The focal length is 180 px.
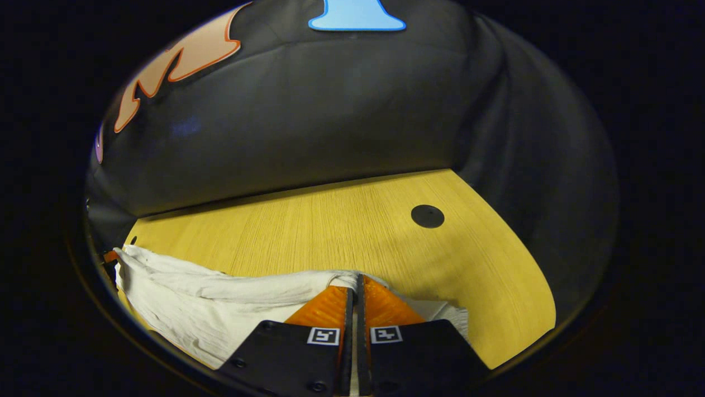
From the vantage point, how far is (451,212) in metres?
0.287

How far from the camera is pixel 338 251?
9.67 inches

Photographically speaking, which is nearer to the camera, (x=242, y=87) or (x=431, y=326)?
(x=431, y=326)

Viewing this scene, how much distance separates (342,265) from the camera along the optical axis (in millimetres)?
225

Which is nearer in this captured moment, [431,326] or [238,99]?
[431,326]

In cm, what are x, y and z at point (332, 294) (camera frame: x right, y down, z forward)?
(-1.4, 7.6, 10.8)

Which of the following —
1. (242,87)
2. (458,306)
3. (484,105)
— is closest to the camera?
(458,306)

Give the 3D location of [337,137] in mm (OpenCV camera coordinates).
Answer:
(-27, -120, 296)

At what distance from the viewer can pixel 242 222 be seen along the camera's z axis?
304 mm

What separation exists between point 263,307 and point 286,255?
0.340 feet

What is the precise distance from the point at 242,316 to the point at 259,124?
321 mm

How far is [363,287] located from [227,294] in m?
0.186

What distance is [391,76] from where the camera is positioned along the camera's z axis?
0.230 m

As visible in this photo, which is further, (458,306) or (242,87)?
(242,87)

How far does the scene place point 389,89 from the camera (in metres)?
0.246

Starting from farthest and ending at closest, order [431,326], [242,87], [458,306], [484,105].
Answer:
[484,105]
[242,87]
[458,306]
[431,326]

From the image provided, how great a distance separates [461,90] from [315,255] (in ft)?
1.455

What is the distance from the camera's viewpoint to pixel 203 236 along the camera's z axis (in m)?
0.269

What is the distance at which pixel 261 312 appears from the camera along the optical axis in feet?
0.474

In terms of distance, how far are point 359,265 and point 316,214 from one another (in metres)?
0.136

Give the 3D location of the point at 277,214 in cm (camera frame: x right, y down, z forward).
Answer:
(-14.3, 3.4, 32.1)

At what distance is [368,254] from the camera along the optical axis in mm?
237

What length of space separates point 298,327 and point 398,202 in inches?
11.56
